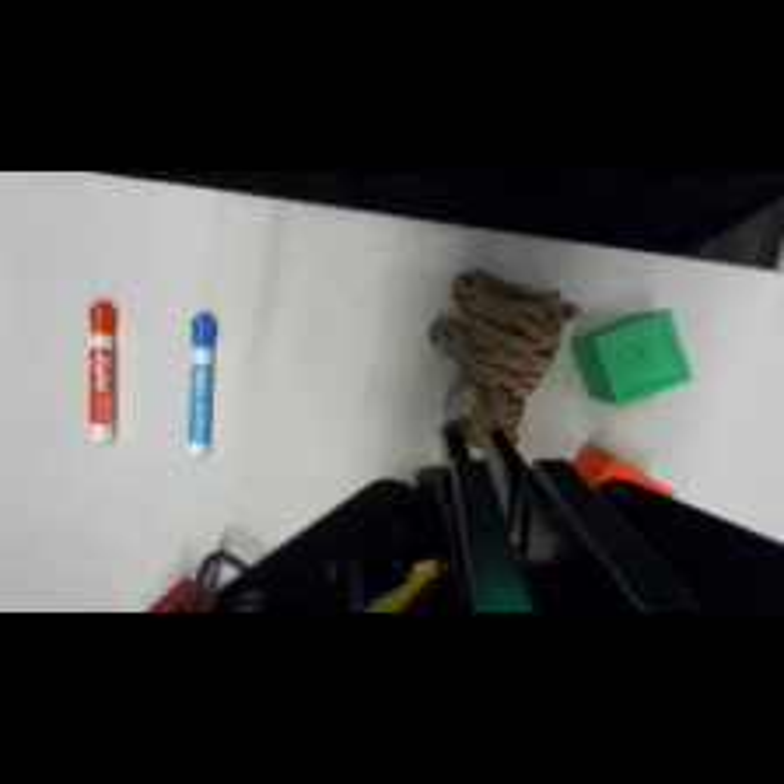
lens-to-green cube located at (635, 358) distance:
0.32 metres
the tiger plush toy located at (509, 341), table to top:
0.06 metres
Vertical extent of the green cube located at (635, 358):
0.05 metres
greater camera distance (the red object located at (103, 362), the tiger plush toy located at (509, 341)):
The red object
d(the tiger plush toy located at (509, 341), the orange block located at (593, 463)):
0.13 metres
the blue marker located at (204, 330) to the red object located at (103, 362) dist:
0.10 metres
